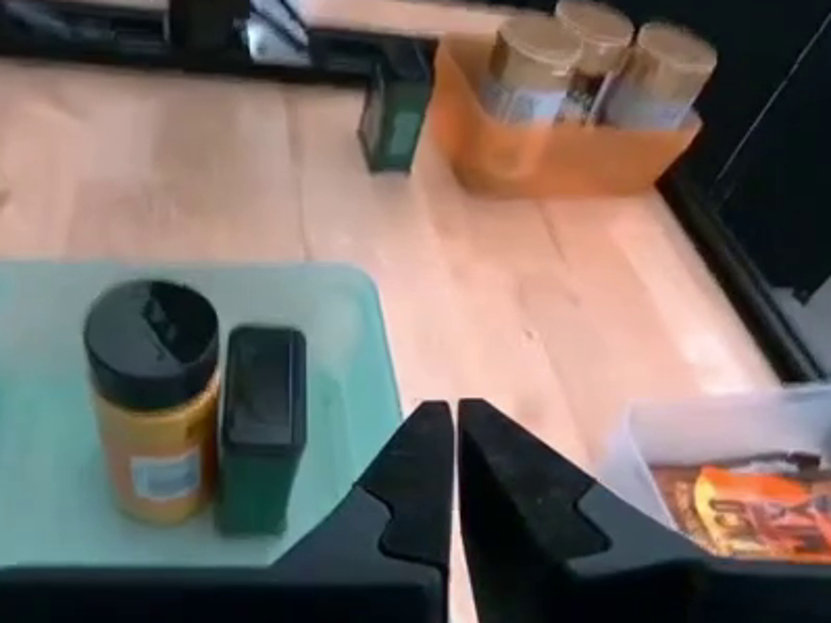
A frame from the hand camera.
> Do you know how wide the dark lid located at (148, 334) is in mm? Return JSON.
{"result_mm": 42}
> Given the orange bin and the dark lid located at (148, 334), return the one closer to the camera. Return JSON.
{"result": "dark lid"}
